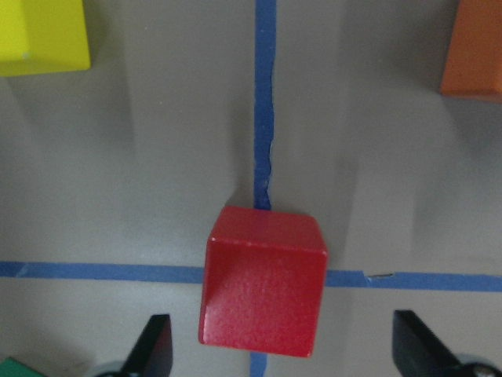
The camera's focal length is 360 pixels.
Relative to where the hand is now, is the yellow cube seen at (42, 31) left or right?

Left

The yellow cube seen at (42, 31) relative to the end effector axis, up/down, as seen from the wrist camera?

Up: 12.2 centimeters

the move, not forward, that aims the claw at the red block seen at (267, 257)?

Left: 0.6 centimeters; up: 3.2 centimeters

